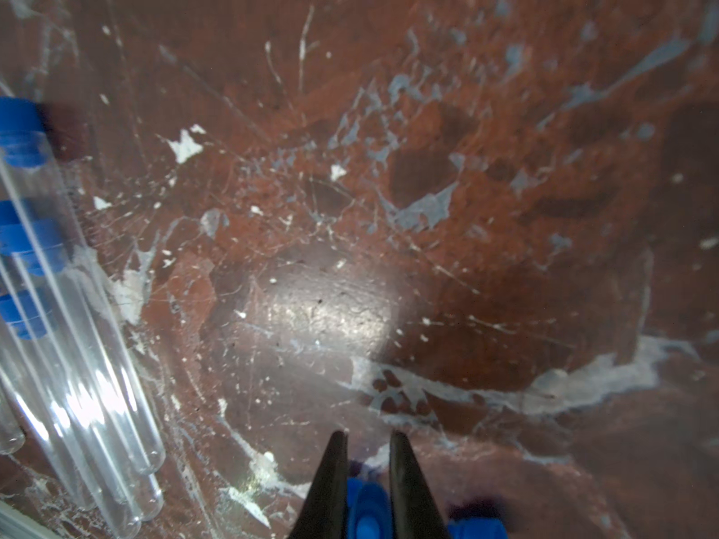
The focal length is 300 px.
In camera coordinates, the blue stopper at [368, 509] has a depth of 11.2 centimetres.
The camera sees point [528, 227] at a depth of 7.2 centimetres.
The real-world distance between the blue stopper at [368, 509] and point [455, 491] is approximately 3.3 centimetres.
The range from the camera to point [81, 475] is 20.7 centimetres.
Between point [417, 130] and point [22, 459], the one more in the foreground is point [417, 130].
